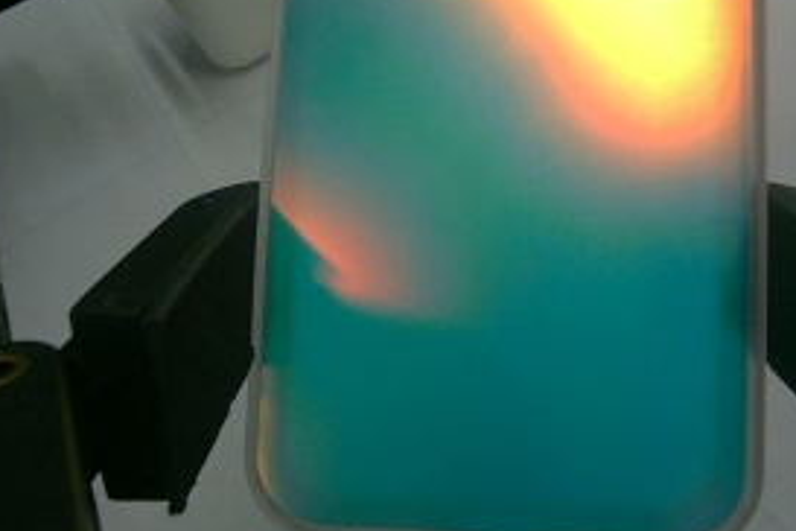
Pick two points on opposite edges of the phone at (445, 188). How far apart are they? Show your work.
Physical size ≈ 6.5 cm
Endpoints: (263, 188), (762, 188)
Size in pixels = 762 - 263 = 499 px
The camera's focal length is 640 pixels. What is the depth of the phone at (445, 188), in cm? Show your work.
Depth = focal length · physical size / size in pixels = 640 · 6.5 / 499 = 8.3 cm
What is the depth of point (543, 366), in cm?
7.9
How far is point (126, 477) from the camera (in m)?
0.065
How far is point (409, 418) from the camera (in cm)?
7.8
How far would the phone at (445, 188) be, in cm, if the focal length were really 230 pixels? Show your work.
Depth = focal length · physical size / size in pixels = 230 · 6.5 / 499 = 3.0 cm
